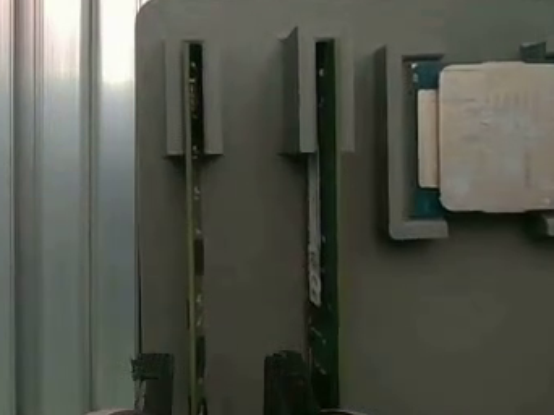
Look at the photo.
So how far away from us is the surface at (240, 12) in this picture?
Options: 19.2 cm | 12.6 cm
19.2 cm
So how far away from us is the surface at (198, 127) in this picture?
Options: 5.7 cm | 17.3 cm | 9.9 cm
17.3 cm
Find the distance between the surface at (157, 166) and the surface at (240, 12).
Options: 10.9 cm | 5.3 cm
5.3 cm
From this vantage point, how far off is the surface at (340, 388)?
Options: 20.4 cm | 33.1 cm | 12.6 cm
20.4 cm
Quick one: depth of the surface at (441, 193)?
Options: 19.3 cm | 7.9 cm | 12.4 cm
19.3 cm
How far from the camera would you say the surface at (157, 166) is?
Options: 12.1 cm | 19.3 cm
19.3 cm
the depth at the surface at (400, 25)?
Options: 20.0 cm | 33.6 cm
20.0 cm
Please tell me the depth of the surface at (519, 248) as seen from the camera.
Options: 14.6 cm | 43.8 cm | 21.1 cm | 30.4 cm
21.1 cm
